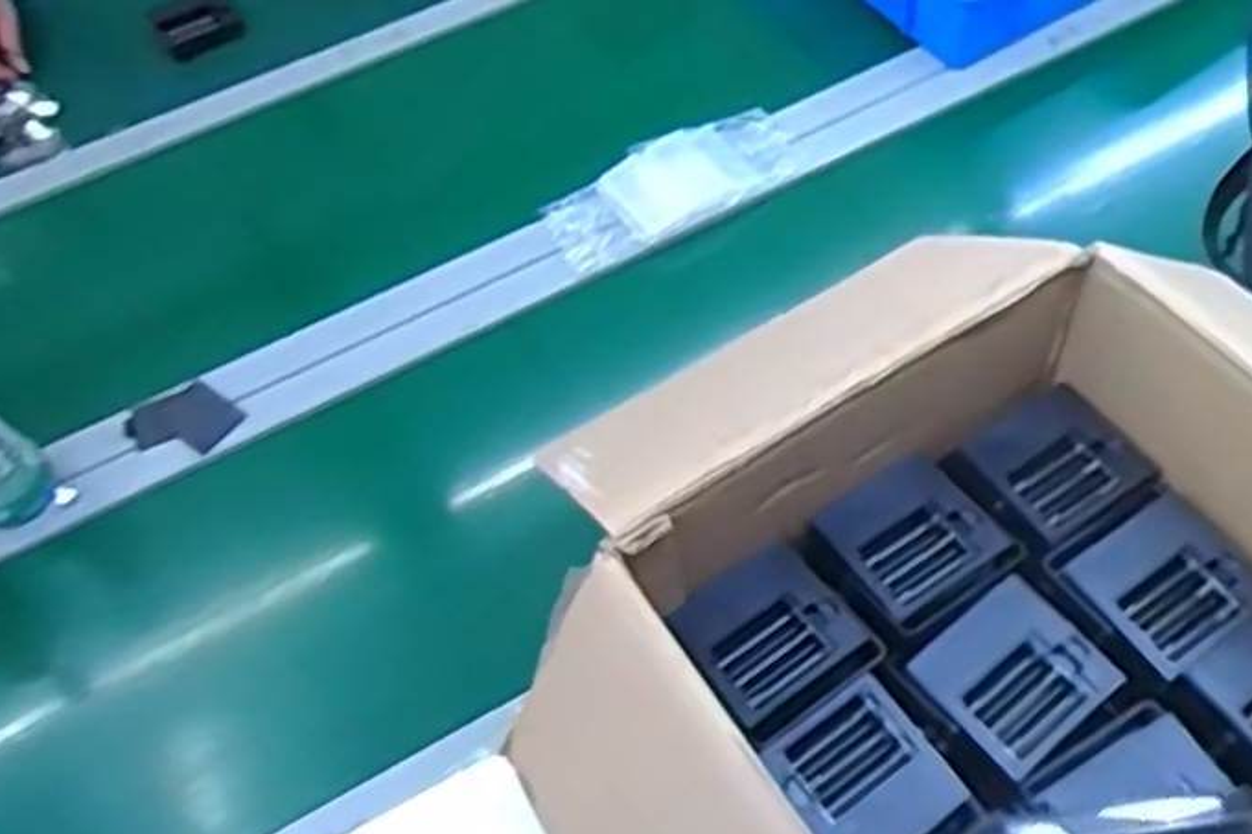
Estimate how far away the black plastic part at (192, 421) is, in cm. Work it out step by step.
Endpoints: (136, 447), (230, 400)
Physical span ≈ 8.5 cm
Apparent span = √((230 − 136)² + (447 − 400)²) = 105 px
Focal length ≈ 1160 px
Depth = focal length × physical span ÷ apparent span = 1160 × 8.5 ÷ 105 = 93.9 cm
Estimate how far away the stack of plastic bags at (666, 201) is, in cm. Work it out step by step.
Endpoints: (554, 241), (782, 132)
Physical span ≈ 22.3 cm
Apparent span = √((782 − 554)² + (241 − 132)²) = 253 px
Depth = focal length × physical span ÷ apparent span = 1160 × 22.3 ÷ 253 = 102.2 cm
